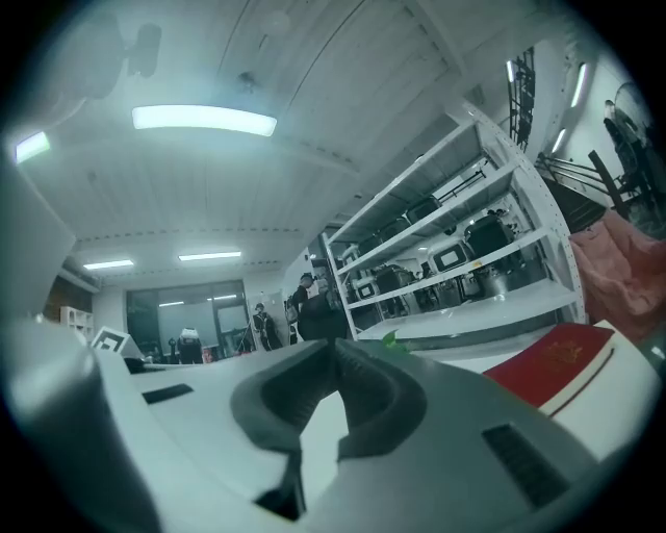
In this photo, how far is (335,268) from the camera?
1891mm

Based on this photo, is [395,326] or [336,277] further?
[336,277]

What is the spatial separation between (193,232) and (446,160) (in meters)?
3.675

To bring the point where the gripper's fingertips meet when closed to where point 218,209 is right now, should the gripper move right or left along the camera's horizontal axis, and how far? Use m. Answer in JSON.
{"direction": "left", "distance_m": 1.759}

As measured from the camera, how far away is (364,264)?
1766 mm

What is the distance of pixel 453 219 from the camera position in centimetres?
117.6

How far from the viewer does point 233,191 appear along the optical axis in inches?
72.98

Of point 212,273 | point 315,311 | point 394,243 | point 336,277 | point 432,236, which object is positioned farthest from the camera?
point 212,273

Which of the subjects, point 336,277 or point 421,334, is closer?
point 421,334

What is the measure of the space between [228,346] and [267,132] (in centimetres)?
446.3

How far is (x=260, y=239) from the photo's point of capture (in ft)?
9.867

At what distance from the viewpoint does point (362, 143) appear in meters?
1.769

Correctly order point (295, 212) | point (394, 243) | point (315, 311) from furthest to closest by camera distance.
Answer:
point (295, 212), point (394, 243), point (315, 311)

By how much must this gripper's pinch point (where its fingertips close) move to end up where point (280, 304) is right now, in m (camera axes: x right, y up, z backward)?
(-1.385, -1.033, -3.914)

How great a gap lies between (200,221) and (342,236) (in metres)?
2.327

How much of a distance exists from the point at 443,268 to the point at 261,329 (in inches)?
152.09

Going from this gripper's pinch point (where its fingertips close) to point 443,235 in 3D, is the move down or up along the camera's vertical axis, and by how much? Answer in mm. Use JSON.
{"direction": "up", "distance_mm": 347}

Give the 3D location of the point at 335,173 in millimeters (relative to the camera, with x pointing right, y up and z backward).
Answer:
(49, 1373, -2178)

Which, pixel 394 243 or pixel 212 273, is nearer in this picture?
pixel 394 243

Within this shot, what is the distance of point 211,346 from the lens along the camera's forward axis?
3093mm

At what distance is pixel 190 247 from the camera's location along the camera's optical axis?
2513mm

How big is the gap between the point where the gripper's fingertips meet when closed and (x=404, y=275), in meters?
1.519

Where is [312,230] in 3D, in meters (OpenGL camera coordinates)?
(-0.421, 0.717, -3.296)

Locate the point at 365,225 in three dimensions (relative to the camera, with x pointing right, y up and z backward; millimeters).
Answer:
(401, 465, -1830)

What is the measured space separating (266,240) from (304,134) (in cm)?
220.1

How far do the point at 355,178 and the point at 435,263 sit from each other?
181.0cm

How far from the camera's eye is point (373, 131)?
5.321 ft
